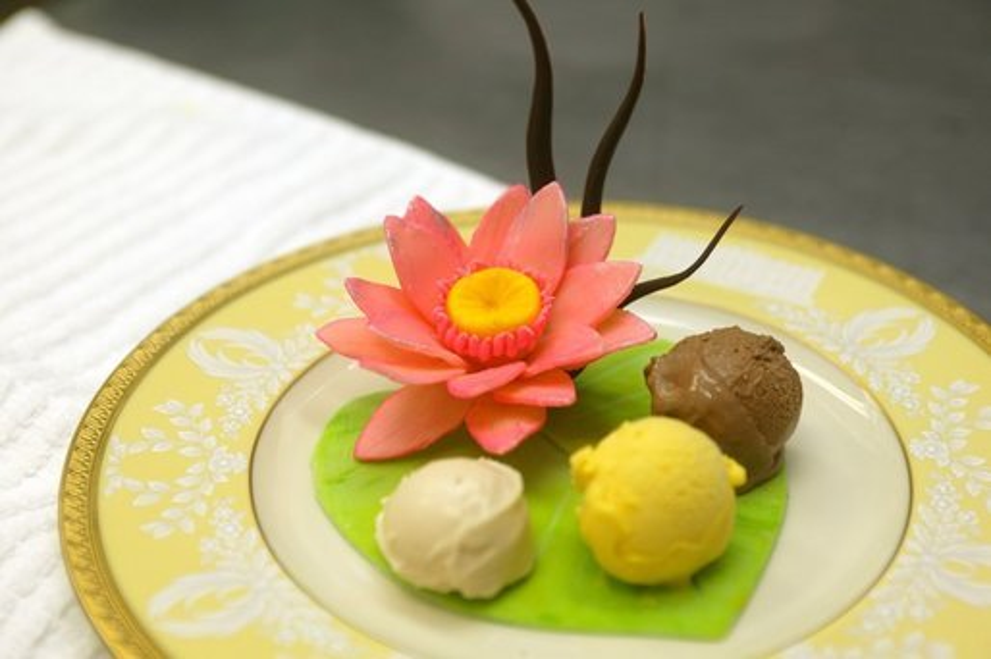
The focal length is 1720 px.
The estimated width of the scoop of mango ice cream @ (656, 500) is 1.7 in.
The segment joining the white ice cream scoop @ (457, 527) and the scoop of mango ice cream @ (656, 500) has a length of 2.1 in.
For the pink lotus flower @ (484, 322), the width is 3.8 in.
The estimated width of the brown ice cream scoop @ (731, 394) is 1.6 in.
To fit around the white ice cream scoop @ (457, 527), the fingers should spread 1.6 in.
